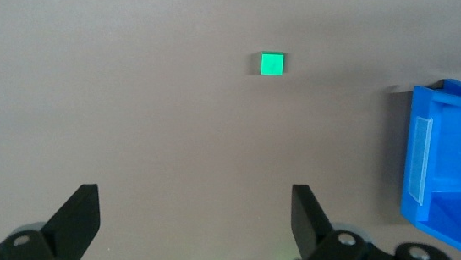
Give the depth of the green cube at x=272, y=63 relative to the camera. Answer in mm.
approx. 557 mm
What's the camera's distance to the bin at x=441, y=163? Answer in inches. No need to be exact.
approx. 24 in
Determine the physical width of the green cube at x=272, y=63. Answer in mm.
approx. 41 mm
